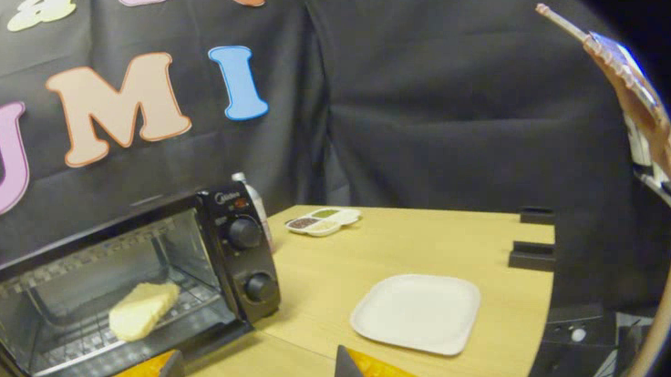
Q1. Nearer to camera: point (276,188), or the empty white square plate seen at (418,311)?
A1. empty white square plate seen at (418,311)

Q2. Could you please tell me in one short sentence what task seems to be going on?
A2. The robot seems to be toasting a piece of bread, perhaps to serve it afterwards.

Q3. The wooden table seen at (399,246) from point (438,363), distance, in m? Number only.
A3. 0.295

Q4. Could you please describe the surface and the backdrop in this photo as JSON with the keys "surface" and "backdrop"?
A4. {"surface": "light wood-coloured tabletop", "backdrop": "black fabric with colourful letters"}

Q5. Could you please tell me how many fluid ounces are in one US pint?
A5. There are 16 US fluid ounces in one US pint.

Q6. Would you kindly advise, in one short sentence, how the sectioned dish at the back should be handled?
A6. Please keep it level while moving it so that its contents don't spill or mix.

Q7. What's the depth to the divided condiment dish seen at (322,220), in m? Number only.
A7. 0.686

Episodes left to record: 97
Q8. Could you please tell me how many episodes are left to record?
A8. 97 episodes

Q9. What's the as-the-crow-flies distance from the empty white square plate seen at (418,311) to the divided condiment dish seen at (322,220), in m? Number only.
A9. 0.414

